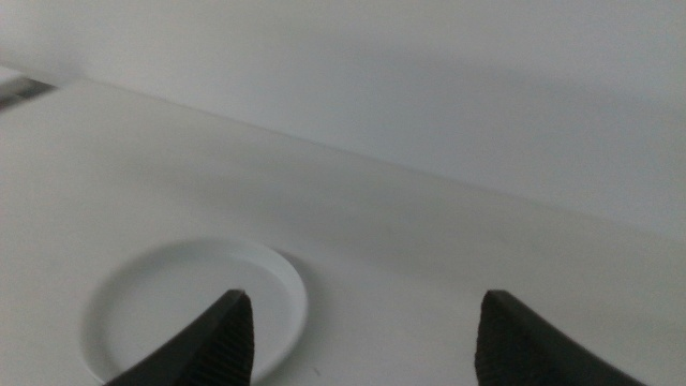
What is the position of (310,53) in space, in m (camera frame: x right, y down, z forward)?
(-0.033, -0.183, 0.625)

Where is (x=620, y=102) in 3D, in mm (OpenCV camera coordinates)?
(294, -96, 504)

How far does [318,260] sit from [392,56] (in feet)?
0.85

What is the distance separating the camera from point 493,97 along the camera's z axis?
55.5cm

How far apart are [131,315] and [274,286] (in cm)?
12.9

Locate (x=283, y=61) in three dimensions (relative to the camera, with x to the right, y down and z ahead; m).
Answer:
(-0.070, -0.179, 0.648)

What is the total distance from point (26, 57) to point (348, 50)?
645 mm

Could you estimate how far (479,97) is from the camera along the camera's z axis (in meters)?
0.56

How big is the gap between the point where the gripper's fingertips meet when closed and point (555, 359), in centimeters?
4.7

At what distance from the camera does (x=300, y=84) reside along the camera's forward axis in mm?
656

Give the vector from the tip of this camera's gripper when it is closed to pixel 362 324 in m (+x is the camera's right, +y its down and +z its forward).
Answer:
(0.017, 0.085, 0.323)

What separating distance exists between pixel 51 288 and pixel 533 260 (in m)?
0.48

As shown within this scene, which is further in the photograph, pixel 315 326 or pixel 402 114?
pixel 402 114

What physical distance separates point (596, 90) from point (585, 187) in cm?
11.9

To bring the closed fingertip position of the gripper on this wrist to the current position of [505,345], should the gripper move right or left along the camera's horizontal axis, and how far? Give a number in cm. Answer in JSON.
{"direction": "right", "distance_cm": 2.8}

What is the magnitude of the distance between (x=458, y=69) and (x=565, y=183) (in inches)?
7.37

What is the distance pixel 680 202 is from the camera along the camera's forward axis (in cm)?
53.5

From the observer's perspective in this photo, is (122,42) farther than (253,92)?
Yes

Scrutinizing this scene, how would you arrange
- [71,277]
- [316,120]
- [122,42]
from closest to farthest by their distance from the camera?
[71,277], [316,120], [122,42]

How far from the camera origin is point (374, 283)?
0.48m

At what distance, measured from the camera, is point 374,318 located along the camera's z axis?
44.7 cm

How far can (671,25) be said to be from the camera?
450mm

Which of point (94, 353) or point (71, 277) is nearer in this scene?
point (94, 353)

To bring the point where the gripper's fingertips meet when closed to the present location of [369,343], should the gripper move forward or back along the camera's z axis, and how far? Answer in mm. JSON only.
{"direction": "forward", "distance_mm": 306}

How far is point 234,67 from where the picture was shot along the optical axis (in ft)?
2.26

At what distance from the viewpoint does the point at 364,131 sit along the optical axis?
0.65 metres

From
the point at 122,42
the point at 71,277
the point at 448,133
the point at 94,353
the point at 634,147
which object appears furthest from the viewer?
the point at 122,42
